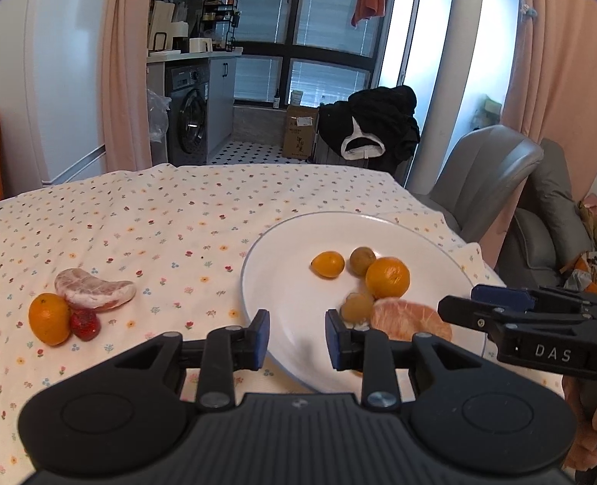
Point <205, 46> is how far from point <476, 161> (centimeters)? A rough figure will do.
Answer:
Approximately 172 cm.
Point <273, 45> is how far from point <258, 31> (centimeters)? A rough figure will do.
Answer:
Approximately 21 cm.
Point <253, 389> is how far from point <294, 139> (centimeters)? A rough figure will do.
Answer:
Approximately 234 cm.
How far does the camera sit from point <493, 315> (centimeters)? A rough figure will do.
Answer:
I'd estimate 13 cm.
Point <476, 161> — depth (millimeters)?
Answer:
933 mm, roughly.
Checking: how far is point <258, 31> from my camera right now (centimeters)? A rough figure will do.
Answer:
Roughly 208 cm from the viewpoint.
